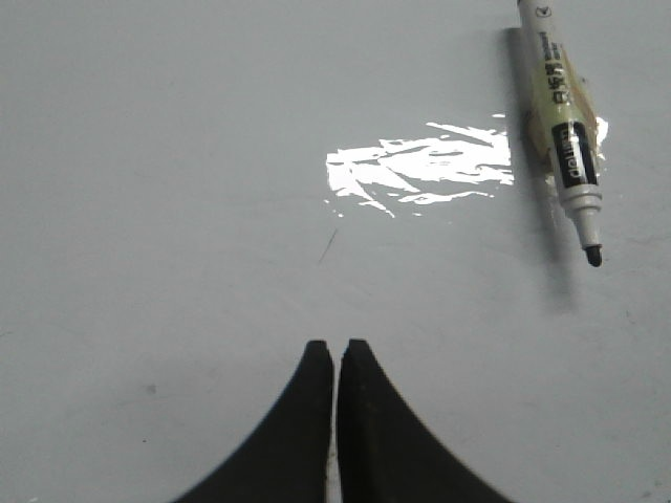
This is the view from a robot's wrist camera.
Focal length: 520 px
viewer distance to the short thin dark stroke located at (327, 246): 21.6 cm.
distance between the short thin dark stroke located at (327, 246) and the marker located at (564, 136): 10.6 cm.
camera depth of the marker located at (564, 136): 21.1 cm.
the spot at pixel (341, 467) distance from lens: 10.3 cm.
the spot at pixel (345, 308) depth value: 20.6 cm.
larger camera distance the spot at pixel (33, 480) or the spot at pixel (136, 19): The spot at pixel (136, 19).
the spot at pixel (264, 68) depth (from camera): 24.9 cm.
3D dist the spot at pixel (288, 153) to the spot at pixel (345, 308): 7.5 cm.
